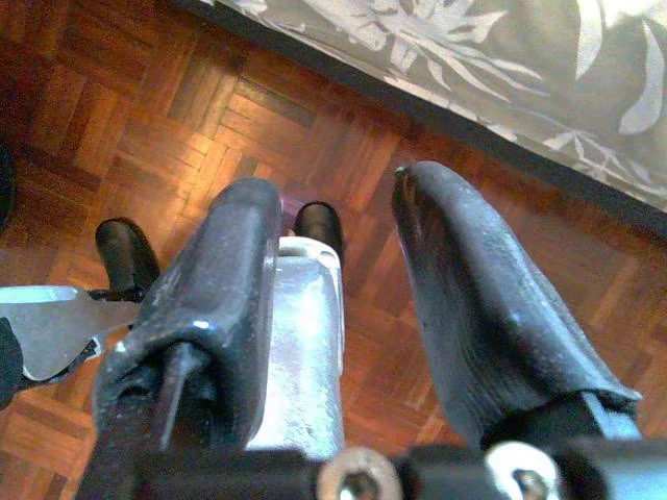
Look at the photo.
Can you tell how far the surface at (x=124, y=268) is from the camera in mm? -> 613 mm
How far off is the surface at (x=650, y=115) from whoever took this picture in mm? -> 311 mm
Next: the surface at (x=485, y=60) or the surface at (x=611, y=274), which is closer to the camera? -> the surface at (x=485, y=60)
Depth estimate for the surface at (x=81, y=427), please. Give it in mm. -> 724 mm
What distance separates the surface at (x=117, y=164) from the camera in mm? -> 647 mm
